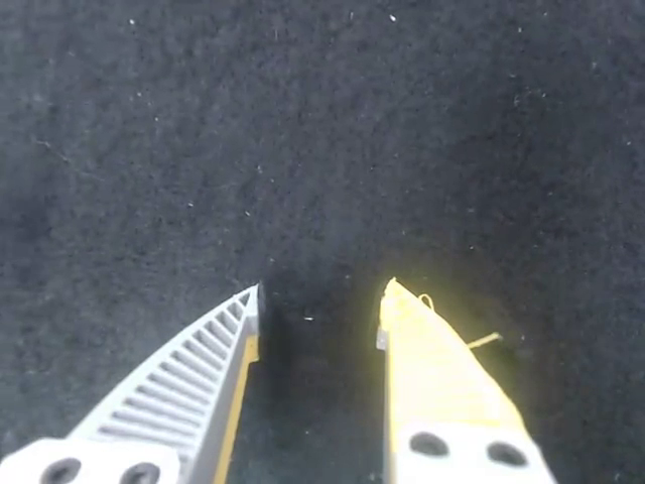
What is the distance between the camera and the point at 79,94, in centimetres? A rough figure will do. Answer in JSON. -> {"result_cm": 13}
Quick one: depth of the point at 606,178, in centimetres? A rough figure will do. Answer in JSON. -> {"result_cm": 14}
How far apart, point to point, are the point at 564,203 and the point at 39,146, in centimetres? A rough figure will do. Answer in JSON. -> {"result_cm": 15}
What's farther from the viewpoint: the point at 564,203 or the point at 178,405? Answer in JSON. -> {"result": "point at 564,203"}
